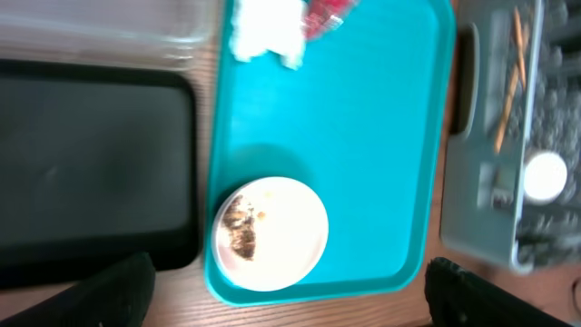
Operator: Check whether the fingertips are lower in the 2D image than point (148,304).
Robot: No.
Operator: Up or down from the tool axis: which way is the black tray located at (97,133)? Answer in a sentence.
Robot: You'd move down.
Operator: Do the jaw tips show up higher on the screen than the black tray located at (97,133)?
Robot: No.
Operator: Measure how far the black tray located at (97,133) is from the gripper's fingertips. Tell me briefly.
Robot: Close to 0.265 metres.
